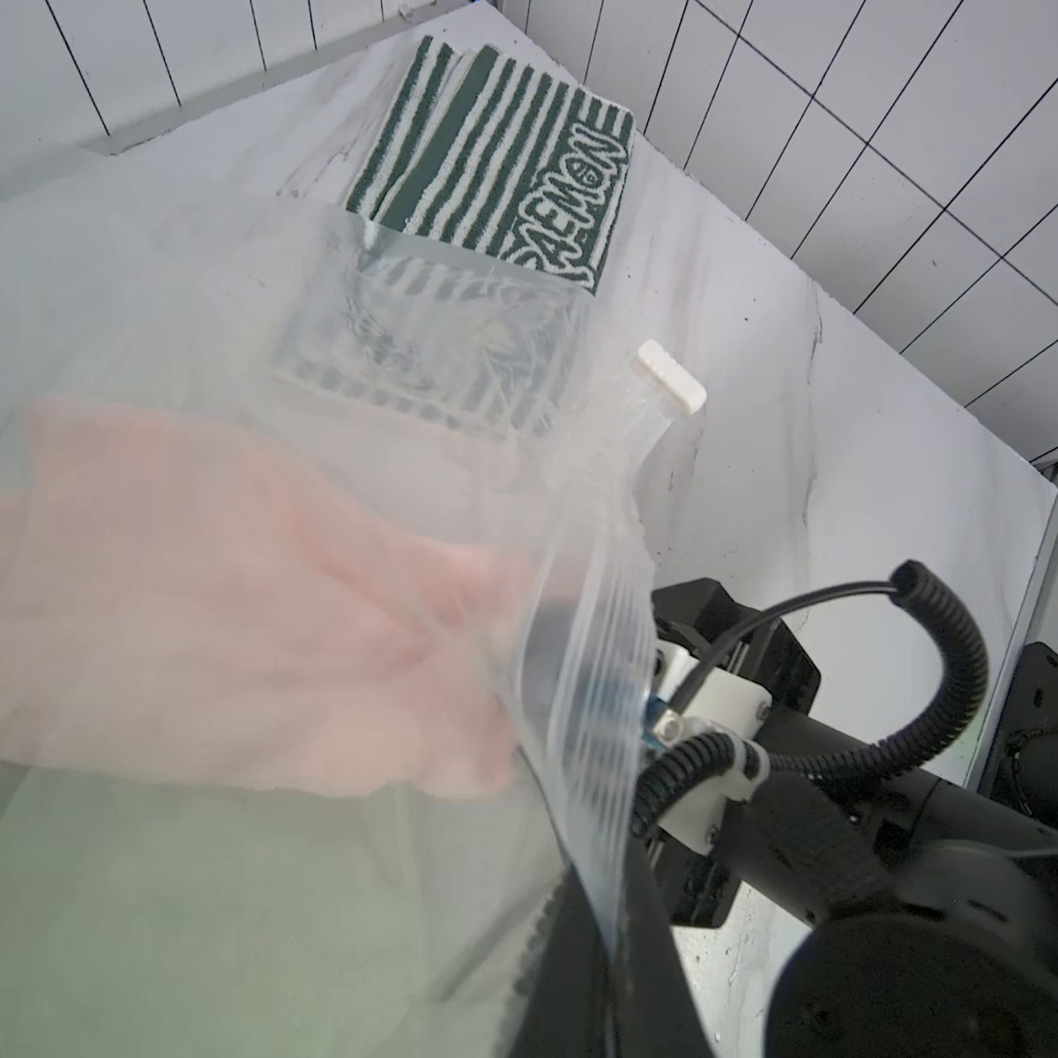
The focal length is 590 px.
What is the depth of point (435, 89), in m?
0.48
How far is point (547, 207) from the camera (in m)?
0.46
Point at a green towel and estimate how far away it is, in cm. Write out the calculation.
Position in the image: (495, 170)
Endpoints: (386, 120), (621, 194)
Size in pixels = √((621 − 386)² + (194 − 120)²) = 246 px
True size ≈ 18.9 cm
Depth = focal length × true size ÷ size in pixels = 590 × 18.9 ÷ 246 = 45.3 cm
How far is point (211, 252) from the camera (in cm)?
37.8
